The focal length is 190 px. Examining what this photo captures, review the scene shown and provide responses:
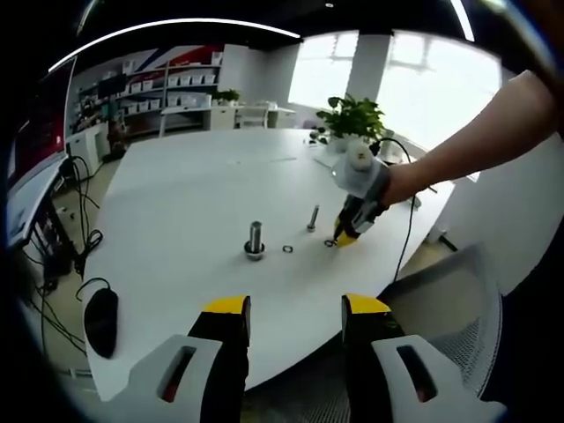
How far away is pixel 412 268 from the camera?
1.438 m

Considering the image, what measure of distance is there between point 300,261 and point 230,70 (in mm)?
5697

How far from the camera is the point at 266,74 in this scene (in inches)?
166.47

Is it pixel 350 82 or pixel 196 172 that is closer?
pixel 196 172

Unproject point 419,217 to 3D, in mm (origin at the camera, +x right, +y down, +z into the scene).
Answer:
(444, 10, 556)

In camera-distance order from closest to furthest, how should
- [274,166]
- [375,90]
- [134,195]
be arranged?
1. [134,195]
2. [274,166]
3. [375,90]

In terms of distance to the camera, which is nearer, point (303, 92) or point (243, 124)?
point (243, 124)

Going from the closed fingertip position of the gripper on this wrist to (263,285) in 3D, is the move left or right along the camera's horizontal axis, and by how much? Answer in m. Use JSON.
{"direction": "left", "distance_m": 0.043}

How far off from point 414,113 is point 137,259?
117.33 inches

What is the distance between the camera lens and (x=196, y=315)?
202 mm

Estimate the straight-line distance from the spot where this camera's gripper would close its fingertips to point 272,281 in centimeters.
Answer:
16.7

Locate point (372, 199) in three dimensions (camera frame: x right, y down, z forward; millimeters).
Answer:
(124, -23, 277)

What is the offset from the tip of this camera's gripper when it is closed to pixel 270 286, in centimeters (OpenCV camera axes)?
(-3.3, 6.1, 14.6)

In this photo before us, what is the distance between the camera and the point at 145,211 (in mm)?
335

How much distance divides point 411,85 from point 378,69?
59.2 cm

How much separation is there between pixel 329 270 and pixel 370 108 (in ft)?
3.209

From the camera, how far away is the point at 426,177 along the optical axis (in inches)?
9.52

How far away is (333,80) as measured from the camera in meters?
2.834

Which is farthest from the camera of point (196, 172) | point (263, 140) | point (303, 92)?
point (303, 92)

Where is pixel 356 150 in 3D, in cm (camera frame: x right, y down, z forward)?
(8.4, -8.7, 23.2)

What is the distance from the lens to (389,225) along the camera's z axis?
0.475m

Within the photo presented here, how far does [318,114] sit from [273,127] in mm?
2402

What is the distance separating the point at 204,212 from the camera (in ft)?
1.245

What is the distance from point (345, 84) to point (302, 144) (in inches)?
107.90

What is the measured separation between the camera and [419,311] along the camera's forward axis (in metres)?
0.275

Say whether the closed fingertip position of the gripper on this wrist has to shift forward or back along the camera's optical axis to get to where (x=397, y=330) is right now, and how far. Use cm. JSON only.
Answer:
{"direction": "back", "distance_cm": 6.0}

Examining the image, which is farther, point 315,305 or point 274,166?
point 274,166
